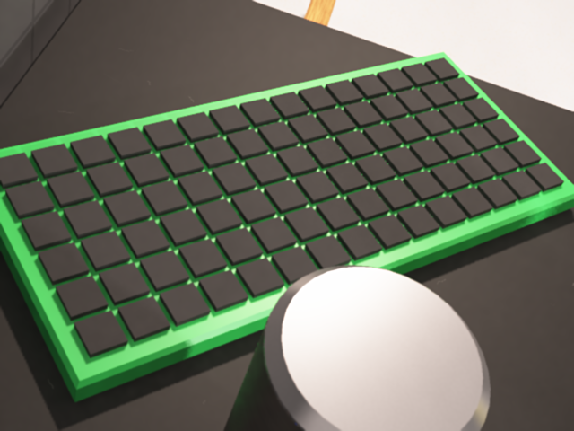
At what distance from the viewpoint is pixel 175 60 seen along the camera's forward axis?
1.600ft

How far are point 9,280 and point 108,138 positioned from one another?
0.087 metres

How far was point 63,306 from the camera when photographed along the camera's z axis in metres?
0.345

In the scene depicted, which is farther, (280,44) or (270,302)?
(280,44)

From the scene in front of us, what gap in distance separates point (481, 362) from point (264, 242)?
6.55 inches

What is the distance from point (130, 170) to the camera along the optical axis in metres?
0.400

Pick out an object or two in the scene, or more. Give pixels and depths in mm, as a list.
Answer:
- keyboard (255, 208): 403 mm

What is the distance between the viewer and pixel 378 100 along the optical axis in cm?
48.2

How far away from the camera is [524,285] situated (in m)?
0.437

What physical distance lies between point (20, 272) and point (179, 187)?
87 millimetres

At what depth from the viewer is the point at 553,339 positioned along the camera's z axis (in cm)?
41.7

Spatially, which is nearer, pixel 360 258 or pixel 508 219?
pixel 360 258

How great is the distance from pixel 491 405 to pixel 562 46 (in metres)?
1.755

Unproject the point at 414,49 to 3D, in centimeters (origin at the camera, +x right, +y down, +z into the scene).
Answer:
(27.4, -35.5, 181.8)

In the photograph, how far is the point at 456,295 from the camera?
1.381 feet

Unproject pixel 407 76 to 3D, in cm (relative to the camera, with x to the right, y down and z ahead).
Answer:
(7.2, -8.3, 50.7)

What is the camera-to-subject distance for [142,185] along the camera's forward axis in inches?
15.66

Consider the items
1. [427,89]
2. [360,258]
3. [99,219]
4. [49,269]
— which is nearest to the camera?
[49,269]
